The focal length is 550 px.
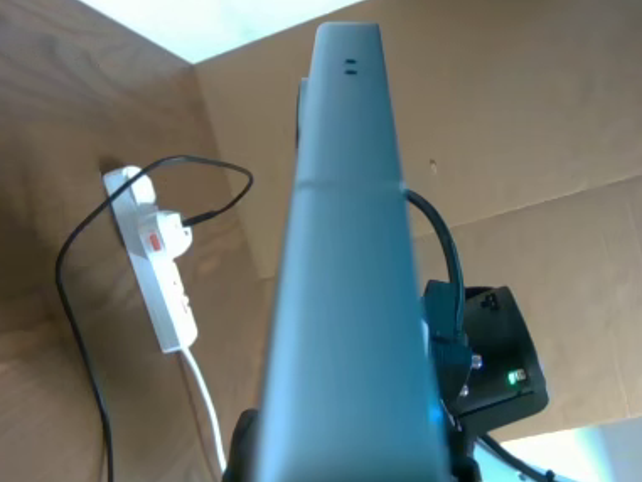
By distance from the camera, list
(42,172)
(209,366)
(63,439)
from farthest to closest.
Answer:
(209,366), (42,172), (63,439)

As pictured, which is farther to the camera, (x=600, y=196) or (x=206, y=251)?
(x=600, y=196)

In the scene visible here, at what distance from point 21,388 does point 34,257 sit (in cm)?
11.1

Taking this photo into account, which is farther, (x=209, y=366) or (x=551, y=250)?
(x=551, y=250)

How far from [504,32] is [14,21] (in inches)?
27.70

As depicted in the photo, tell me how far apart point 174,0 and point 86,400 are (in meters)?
0.540

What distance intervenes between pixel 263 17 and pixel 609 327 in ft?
2.546

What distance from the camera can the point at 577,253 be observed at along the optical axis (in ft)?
3.007

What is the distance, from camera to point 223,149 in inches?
40.28

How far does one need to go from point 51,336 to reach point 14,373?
0.054 m

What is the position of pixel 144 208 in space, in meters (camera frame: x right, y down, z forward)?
(-0.191, -0.035, 0.598)

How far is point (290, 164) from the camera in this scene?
100.6 cm

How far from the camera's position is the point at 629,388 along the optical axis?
926 millimetres

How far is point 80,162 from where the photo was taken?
56.3 centimetres

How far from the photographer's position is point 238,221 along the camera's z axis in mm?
1017

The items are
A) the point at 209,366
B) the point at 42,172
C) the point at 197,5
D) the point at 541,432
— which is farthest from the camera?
the point at 541,432

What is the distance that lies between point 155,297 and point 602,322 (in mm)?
741

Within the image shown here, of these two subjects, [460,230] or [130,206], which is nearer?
[130,206]

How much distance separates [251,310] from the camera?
952 mm

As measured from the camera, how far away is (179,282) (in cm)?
64.2

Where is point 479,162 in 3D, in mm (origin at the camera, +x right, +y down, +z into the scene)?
(268, -132, 928)

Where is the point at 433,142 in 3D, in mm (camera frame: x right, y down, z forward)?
(193, -168, 939)

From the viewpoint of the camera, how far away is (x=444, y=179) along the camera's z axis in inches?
37.19
